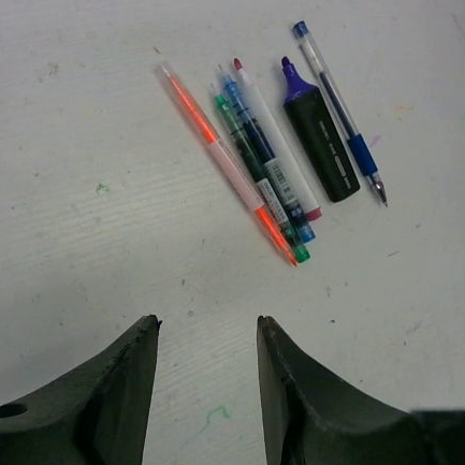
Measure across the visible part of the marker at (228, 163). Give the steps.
Real span: about 14.4 cm
Edge pixels: (159, 65), (296, 260)
Span in the image = sqrt((296 - 159)^2 + (260 - 65)^2) = 238 px
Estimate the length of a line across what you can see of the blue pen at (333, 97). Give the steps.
Real span: about 13.8 cm
Edge pixels: (296, 23), (387, 205)
Span in the image = sqrt((387 - 296)^2 + (205 - 23)^2) = 203 px
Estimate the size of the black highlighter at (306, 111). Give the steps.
Real span: about 9.8 cm
Edge pixels: (283, 58), (345, 198)
Span in the image = sqrt((345 - 283)^2 + (198 - 58)^2) = 153 px
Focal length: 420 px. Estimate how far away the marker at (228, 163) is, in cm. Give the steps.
Depth = focal length * real span / span in the image = 420 * 14.4 / 238 = 25.4 cm
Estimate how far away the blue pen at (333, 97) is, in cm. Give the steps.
Depth = focal length * real span / span in the image = 420 * 13.8 / 203 = 28.6 cm
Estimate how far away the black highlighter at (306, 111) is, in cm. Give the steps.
Depth = focal length * real span / span in the image = 420 * 9.8 / 153 = 26.9 cm
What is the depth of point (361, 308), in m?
0.293
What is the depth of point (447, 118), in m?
0.333
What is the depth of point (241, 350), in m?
0.257
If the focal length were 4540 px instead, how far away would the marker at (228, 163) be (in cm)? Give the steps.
Depth = focal length * real span / span in the image = 4540 * 14.4 / 238 = 274.7 cm
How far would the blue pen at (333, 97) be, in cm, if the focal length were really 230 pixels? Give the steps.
Depth = focal length * real span / span in the image = 230 * 13.8 / 203 = 15.6 cm
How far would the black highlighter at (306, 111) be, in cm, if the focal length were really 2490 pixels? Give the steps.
Depth = focal length * real span / span in the image = 2490 * 9.8 / 153 = 159.5 cm
